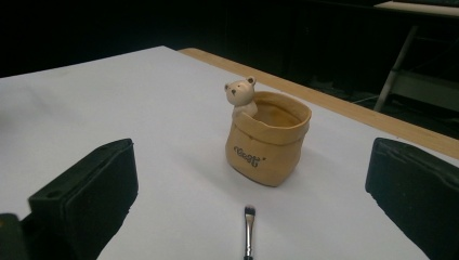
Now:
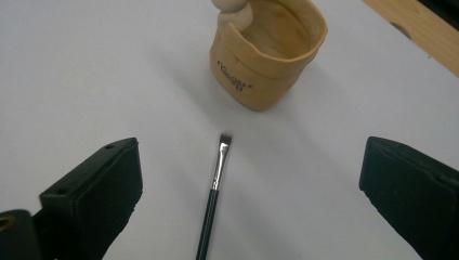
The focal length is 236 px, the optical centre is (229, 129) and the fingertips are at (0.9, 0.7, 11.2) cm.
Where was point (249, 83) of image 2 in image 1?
[263, 156]
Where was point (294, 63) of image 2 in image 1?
[295, 129]
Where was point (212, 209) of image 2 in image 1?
out of view
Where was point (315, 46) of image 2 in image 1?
[305, 119]
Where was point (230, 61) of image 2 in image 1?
[245, 141]
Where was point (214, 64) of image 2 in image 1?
[231, 152]
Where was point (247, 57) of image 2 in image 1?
[259, 132]
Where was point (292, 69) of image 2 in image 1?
[294, 136]
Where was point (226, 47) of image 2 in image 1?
[241, 130]
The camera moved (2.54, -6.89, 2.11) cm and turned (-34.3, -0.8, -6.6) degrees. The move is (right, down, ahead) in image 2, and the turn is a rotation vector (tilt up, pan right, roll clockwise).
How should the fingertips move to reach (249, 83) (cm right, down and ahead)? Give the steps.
Match in image 1: (263, 156)
Lens distortion: small
With the camera's turn undone = (263, 156) rotated by (34.3, 0.8, 6.6) degrees = (276, 10)
Parallax in y = 10 - 83 = -73 px
Pixels from centre = 10 - 129 = -119 px
Depth = (focal length · move down - pixels from centre · move ahead) / parallax = (236 · (-6.89) - (-119) · 2.11) / (-73) = (-1626.04 - (-251.09)) / (-73) = -1374.95 / (-73) = 18.8 cm
Right of the camera = (x - centre x) · depth / focal length = (249 - 229) · 18.8 / 236 = 1.6 cm
Down from the camera = (y - centre y) · depth / focal length = (83 - 129) · 18.8 / 236 = -3.7 cm
From the fingertips = (right, down, depth) - fingertips = (1.6, -3.7, 18.8) - (0.9, 0.7, 11.2) = (0.7, -4.4, 7.6) cm
Would closing now pinch that exact spot? no
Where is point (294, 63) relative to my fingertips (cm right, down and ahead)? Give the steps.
Match in image 1: (295, 129)
Lens distortion: small
With the camera's turn undone = (295, 129) rotated by (34.3, 0.8, 6.6) degrees = (321, -21)
Parallax in y = -21 - 63 = -84 px
Pixels from centre = -21 - 129 = -150 px
Depth = (focal length · move down - pixels from centre · move ahead) / parallax = (236 · (-6.89) - (-150) · 2.11) / (-84) = (-1626.04 - (-316.5)) / (-84) = -1309.54 / (-84) = 15.6 cm
Right of the camera = (x - centre x) · depth / focal length = (294 - 229) · 15.6 / 236 = 4.3 cm
Down from the camera = (y - centre y) · depth / focal length = (63 - 129) · 15.6 / 236 = -4.4 cm
From the fingertips = (right, down, depth) - fingertips = (4.3, -4.4, 15.6) - (0.9, 0.7, 11.2) = (3.4, -5.1, 4.4) cm
Would closing now pinch that exact spot? no
